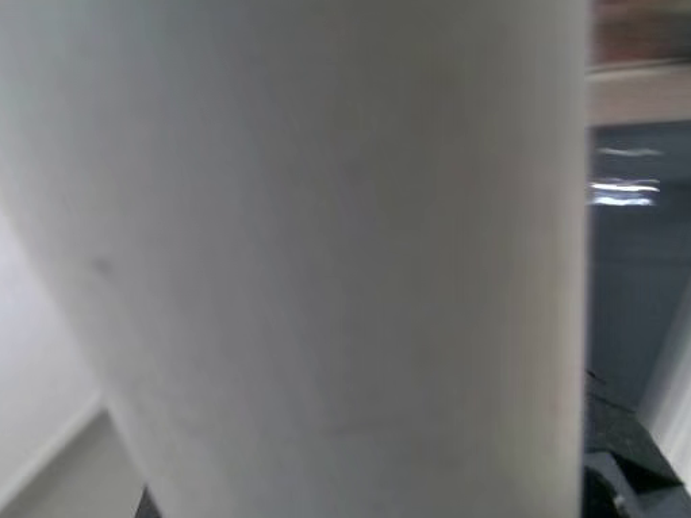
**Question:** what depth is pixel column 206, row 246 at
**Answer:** The distance between the lens and pixel column 206, row 246 is 4.6 cm.

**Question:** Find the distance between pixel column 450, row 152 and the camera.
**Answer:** Seen from the camera, pixel column 450, row 152 lies at a depth of 4.6 cm.

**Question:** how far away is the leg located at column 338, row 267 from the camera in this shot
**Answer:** Measured from the camera, the leg located at column 338, row 267 is 4.7 cm away.

